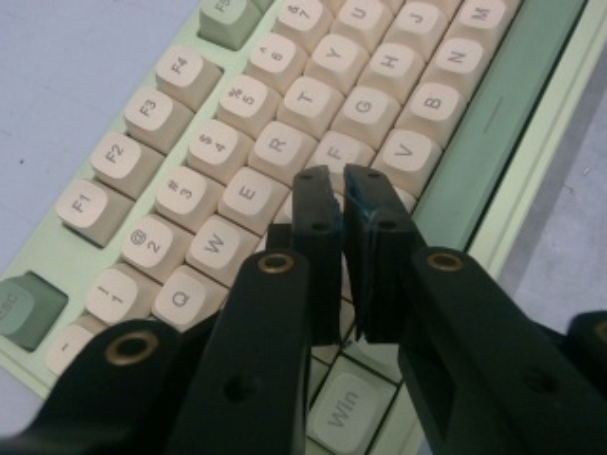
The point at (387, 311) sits 85 millimetres from the camera.
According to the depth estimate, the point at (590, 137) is 142 millimetres from the camera.
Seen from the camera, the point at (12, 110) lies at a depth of 212 millimetres.
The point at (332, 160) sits 128 millimetres from the camera.
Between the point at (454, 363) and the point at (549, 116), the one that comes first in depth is the point at (454, 363).
